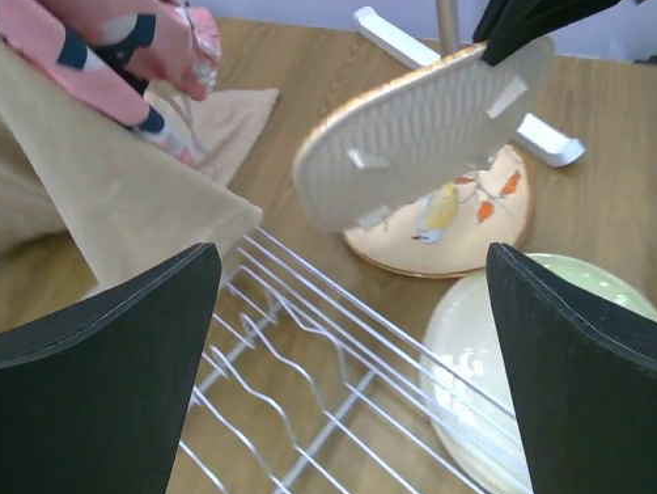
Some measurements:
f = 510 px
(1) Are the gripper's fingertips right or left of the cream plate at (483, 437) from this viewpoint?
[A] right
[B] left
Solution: [B] left
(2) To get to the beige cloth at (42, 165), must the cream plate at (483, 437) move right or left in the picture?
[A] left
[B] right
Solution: [A] left
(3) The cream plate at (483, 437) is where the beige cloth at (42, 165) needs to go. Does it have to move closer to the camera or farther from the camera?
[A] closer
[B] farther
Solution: [B] farther
